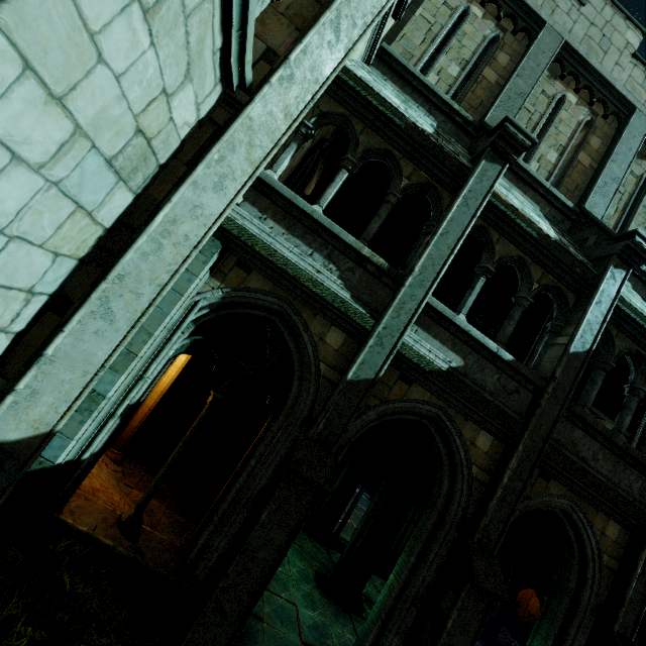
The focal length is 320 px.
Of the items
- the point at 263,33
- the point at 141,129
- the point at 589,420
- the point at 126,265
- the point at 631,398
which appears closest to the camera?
the point at 141,129

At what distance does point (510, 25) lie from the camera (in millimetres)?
8023

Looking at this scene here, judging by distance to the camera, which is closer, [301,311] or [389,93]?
[301,311]

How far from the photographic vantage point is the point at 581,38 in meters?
8.20

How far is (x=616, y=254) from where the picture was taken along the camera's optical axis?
6.13 metres

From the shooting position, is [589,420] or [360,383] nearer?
[360,383]

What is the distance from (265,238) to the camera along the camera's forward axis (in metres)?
4.96

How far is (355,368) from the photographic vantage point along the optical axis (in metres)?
4.98

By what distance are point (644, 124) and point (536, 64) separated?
3416 mm

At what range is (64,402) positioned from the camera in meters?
3.25

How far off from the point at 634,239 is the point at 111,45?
804 centimetres

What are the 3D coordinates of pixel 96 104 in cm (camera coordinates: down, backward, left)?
(-155, -229, 161)

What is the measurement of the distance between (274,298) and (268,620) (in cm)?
570

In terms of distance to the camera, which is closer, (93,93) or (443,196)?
(93,93)

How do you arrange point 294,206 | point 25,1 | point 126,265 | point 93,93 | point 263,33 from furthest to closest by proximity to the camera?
point 294,206, point 263,33, point 126,265, point 93,93, point 25,1

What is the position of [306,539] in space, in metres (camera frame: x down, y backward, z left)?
(6.34, -9.46, 0.49)

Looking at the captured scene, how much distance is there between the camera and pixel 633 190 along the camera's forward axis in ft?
27.8

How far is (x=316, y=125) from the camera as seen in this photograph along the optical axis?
18.4ft

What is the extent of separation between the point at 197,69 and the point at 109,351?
2.89 m

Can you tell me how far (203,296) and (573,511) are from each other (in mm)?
7623

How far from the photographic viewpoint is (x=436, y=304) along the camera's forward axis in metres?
5.43

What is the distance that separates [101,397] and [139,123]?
11.3 feet

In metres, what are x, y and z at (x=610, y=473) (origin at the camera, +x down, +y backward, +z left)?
(2.85, -6.09, -5.41)
